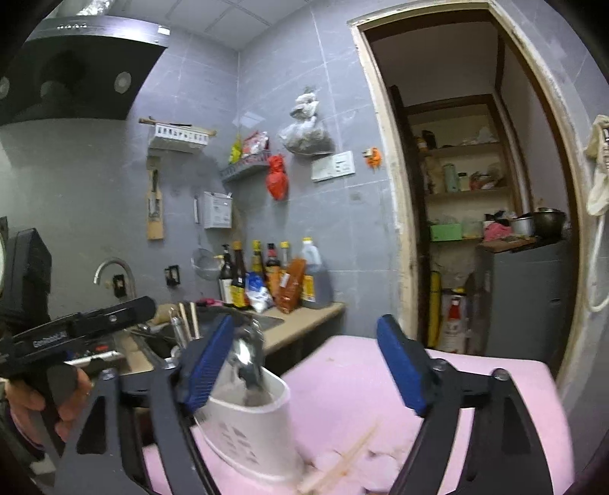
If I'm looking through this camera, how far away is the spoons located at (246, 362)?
About 211 mm from the camera.
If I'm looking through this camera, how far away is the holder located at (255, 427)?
About 148 mm from the camera.
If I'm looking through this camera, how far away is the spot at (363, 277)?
About 800 mm from the camera.
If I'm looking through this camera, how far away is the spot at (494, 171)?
About 1358 mm from the camera.
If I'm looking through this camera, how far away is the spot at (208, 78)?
About 948 mm from the camera.
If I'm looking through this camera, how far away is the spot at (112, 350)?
About 356 mm from the camera.
